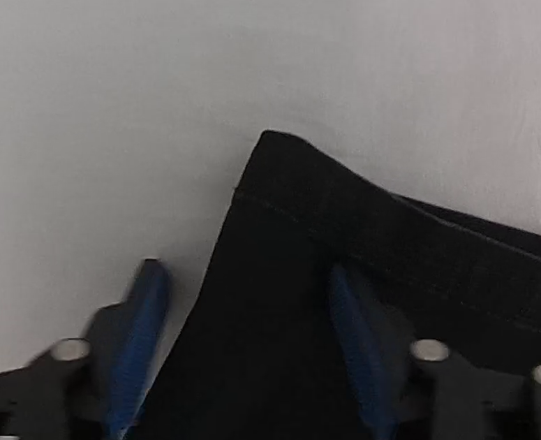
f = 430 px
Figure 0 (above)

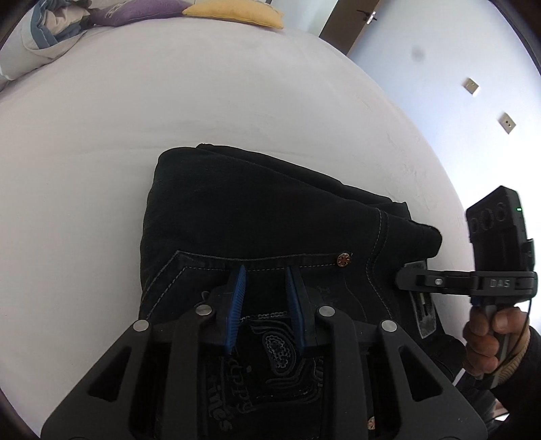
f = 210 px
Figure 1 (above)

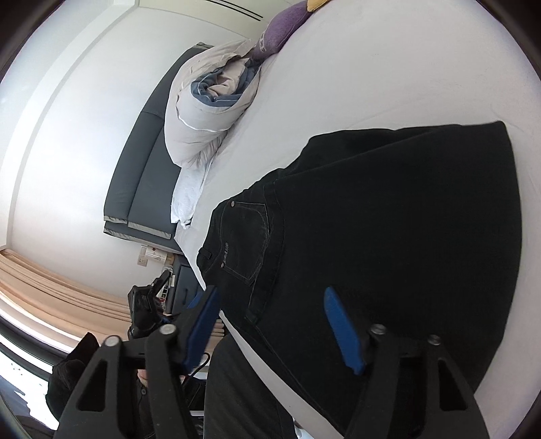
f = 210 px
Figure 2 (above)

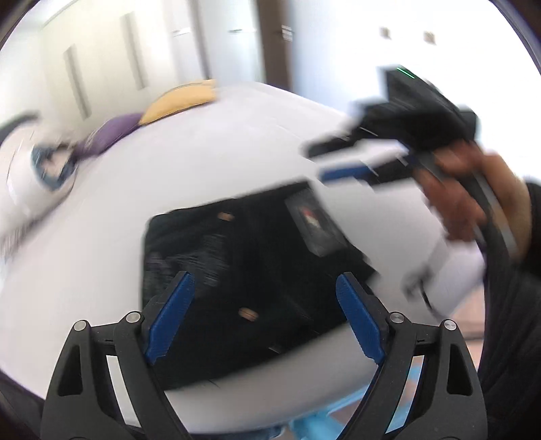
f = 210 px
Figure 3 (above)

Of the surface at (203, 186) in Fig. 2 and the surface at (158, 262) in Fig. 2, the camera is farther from the surface at (158, 262) in Fig. 2.
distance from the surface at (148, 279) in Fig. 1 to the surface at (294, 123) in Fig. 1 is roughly 0.283 m
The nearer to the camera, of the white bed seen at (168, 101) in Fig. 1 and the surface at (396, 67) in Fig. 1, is the white bed seen at (168, 101) in Fig. 1.
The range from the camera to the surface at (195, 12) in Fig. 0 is 0.128 m.
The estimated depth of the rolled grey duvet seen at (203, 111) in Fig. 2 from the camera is 0.636 m.
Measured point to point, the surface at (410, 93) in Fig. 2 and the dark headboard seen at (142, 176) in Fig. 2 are 1.603 m apart.
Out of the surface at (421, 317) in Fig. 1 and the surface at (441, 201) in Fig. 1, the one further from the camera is the surface at (441, 201) in Fig. 1.
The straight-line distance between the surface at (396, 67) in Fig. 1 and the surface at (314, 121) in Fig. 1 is 1.854 m.
